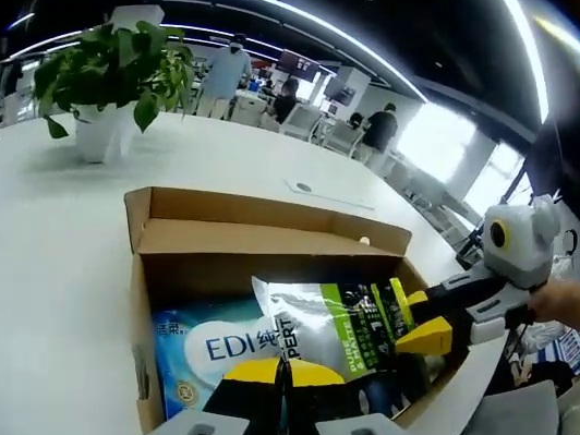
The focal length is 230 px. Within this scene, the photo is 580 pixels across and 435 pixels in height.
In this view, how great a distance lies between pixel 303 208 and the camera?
36.4 cm

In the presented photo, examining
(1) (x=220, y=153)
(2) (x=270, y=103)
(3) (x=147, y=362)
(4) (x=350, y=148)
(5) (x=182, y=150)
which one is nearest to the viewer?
(3) (x=147, y=362)

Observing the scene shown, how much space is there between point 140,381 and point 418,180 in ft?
16.363

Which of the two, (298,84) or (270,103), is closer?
(298,84)

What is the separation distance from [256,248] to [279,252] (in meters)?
0.019

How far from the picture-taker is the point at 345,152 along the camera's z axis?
10.806ft

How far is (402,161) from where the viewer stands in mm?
4224

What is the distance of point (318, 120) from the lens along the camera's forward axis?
260.4cm

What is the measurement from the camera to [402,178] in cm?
431.5

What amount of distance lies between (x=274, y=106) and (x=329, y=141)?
0.992 metres

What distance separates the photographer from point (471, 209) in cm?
329.6

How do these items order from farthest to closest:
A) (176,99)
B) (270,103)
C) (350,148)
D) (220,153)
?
(350,148) → (270,103) → (220,153) → (176,99)

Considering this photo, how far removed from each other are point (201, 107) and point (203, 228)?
2.651m

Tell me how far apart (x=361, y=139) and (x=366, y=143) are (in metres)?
0.181

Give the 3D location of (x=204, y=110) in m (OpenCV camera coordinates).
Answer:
(-0.978, -1.291, 2.371)

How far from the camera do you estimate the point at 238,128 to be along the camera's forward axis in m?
0.871

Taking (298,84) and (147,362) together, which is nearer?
(147,362)

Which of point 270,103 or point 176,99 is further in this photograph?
point 270,103

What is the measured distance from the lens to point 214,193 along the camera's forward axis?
29.0 centimetres

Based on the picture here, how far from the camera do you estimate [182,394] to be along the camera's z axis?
0.104 metres

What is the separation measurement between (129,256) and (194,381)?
16.9cm

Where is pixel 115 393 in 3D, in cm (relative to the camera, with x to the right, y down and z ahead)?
(-13.8, 12.8, 9.8)

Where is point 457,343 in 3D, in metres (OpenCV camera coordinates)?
(0.130, 0.089, 0.120)
